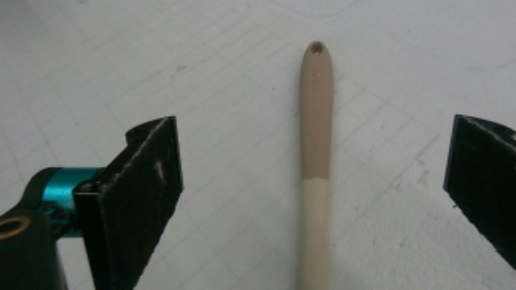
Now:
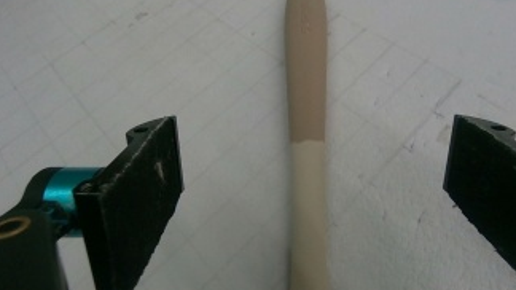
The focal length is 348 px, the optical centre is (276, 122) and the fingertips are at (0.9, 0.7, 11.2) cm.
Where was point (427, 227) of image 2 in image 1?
[407, 250]
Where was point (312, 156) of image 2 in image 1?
[320, 189]
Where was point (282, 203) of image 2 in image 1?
[294, 226]
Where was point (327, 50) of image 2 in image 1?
[333, 105]
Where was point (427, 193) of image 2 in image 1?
[408, 223]
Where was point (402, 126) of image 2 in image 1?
[390, 169]
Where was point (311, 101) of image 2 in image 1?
[319, 146]
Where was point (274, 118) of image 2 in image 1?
[289, 159]
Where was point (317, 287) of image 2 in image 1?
out of view
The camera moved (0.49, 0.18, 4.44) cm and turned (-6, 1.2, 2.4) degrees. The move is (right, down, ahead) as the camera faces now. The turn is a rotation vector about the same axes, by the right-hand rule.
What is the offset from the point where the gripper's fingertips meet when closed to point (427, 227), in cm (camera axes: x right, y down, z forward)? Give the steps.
In image 1: (407, 250)
Lens distortion: small
Corrected for the turn = (407, 250) rotated by (6, -1.2, -2.4) degrees = (399, 204)
Parallax in x = 399 - 427 = -28 px
Pixels from centre = 399 - 276 = 123 px
Depth = (focal length * move right - pixels from centre * move ahead) / parallax = (348 * 0.49 - 123 * 4.44) / (-28) = (170.52 - 546.12) / (-28) = -375.6 / (-28) = 13.4 cm
Right of the camera = (x - centre x) * depth / focal length = (427 - 276) * 13.4 / 348 = 5.8 cm
Down from the camera = (y - centre y) * depth / focal length = (227 - 122) * 13.4 / 348 = 4.0 cm
Offset = (right, down, depth) - fingertips = (5.8, 4.0, 13.4) - (0.9, 0.7, 11.2) = (4.9, 3.3, 2.2) cm
Between the fingers? no
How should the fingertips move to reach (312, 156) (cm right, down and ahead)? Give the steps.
In image 1: (320, 189)
Lens distortion: small
Corrected for the turn = (320, 189) rotated by (6, -1.2, -2.4) degrees = (314, 150)
Parallax in y = 150 - 156 = -6 px, too small to triangulate
Depth ≈ 15.6 cm
Right of the camera = (x - centre x) * depth / focal length = (312 - 276) * 15.6 / 348 = 1.6 cm
Down from the camera = (y - centre y) * depth / focal length = (156 - 122) * 15.6 / 348 = 1.5 cm
Offset = (right, down, depth) - fingertips = (1.6, 1.5, 15.6) - (0.9, 0.7, 11.2) = (0.7, 0.8, 4.4) cm
Between the fingers? no
